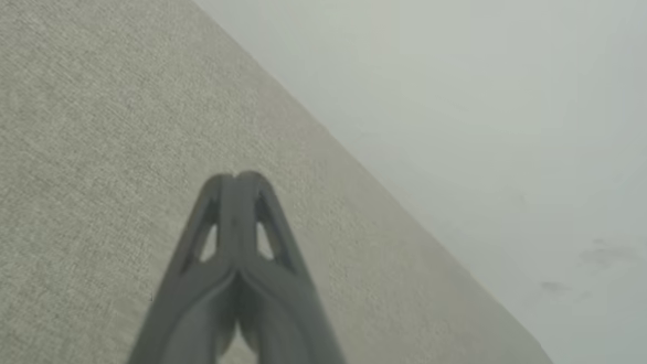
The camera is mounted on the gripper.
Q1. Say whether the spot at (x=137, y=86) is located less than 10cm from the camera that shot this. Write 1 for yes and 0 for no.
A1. 0

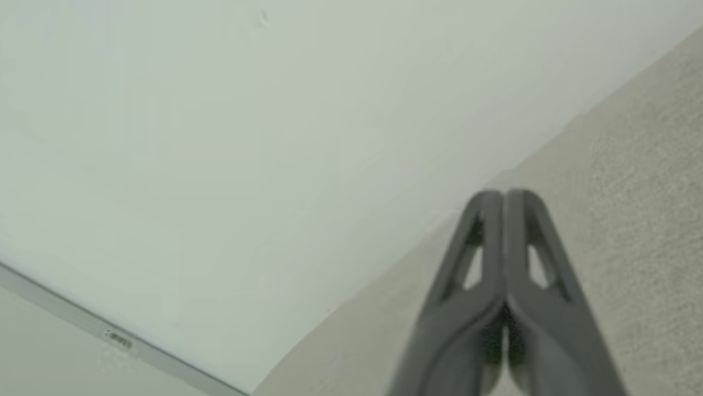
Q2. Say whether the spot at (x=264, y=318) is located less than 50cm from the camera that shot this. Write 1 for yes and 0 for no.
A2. 0

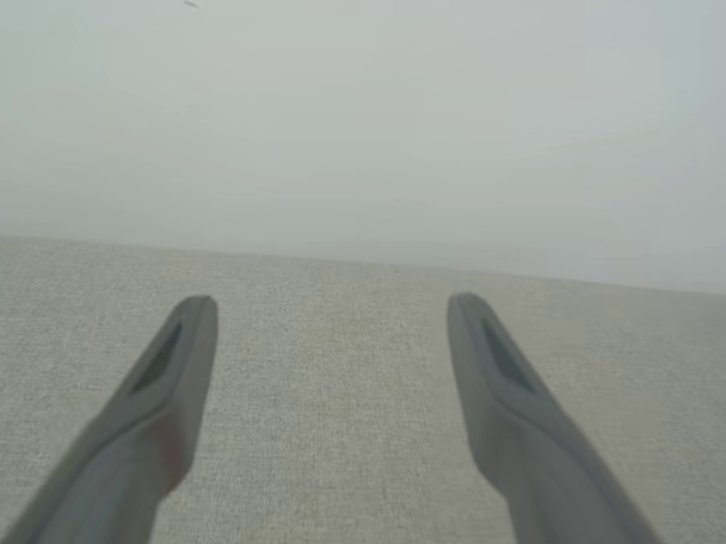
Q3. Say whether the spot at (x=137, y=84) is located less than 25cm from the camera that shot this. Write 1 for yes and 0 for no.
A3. 0

